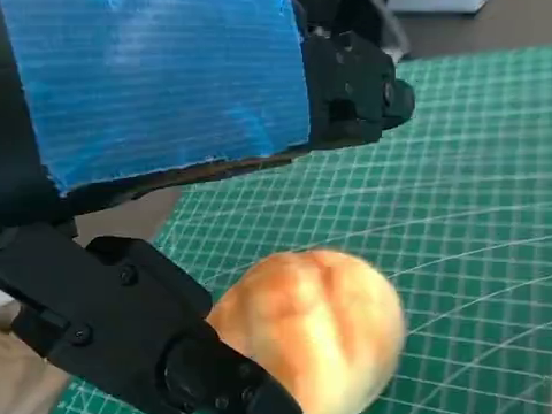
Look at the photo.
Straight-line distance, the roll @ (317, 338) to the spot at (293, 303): 1.6 cm.
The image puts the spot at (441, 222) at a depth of 22.1 cm.
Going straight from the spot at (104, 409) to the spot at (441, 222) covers 19.1 cm.
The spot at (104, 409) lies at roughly 22.2 cm from the camera.
